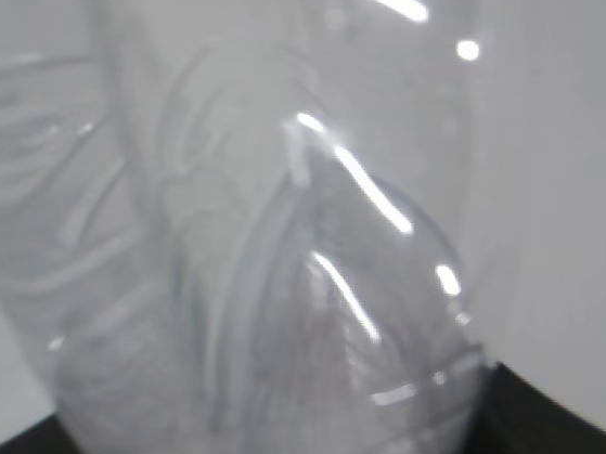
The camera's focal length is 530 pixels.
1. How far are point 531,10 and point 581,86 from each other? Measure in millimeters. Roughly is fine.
about 58 mm
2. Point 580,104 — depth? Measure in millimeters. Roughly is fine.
about 306 mm
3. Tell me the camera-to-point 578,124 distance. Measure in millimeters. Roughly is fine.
about 304 mm
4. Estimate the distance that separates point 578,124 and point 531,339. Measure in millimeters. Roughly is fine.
about 126 mm
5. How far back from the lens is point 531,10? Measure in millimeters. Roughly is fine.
about 324 mm
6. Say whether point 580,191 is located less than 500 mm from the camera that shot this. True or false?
true
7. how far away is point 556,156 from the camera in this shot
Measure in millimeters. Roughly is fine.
about 305 mm
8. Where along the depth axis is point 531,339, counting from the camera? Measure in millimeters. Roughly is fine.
about 288 mm
